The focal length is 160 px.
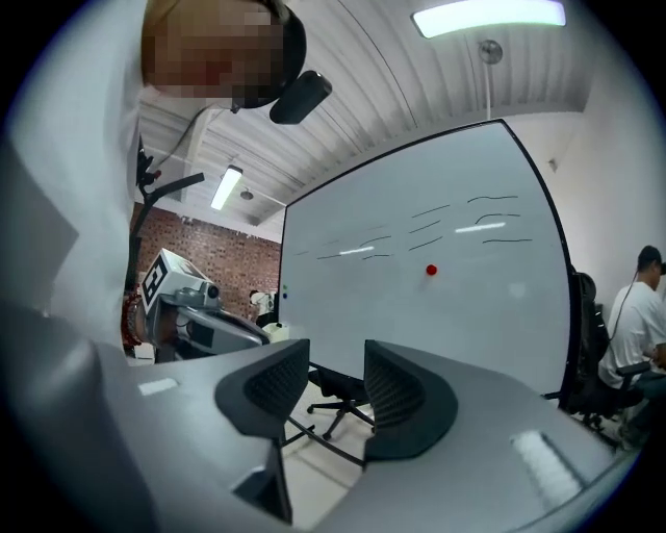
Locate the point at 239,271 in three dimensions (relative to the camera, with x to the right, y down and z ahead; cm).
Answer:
(-216.1, 16.2, 328.6)

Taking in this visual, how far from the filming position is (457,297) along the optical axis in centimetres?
37.3

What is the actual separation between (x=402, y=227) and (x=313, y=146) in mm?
1974

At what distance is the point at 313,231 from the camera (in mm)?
803

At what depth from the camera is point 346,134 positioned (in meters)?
1.623

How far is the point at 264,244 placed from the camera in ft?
12.352

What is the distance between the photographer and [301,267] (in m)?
0.818

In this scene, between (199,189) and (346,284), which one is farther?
(199,189)

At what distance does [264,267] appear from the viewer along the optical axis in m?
3.730

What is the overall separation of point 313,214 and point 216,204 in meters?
2.450

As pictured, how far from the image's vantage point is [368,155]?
180.4cm

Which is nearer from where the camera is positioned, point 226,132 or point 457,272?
point 457,272

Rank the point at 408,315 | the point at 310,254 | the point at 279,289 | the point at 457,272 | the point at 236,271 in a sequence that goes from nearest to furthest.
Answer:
the point at 457,272, the point at 408,315, the point at 310,254, the point at 279,289, the point at 236,271

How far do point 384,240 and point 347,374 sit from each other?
53.2cm

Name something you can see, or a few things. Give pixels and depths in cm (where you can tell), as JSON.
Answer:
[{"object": "black office chair", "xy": [333, 391]}, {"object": "magnet", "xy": [431, 270], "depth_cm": 43.2}, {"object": "whiteboard", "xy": [437, 312], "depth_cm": 39.9}]

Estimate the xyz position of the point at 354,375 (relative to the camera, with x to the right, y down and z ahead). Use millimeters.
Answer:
(76, 422, 522)

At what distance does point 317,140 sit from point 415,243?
1.994m

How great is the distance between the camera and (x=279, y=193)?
2692mm
